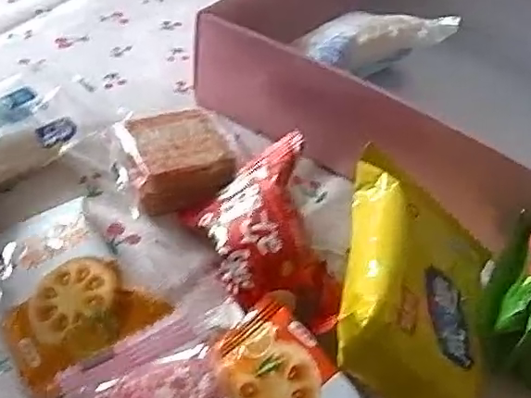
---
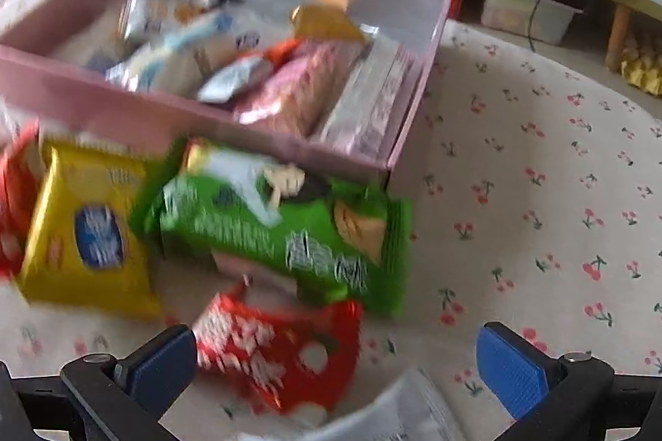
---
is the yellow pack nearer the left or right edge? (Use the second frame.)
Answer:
Left
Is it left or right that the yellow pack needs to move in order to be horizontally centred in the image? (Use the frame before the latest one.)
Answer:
Left
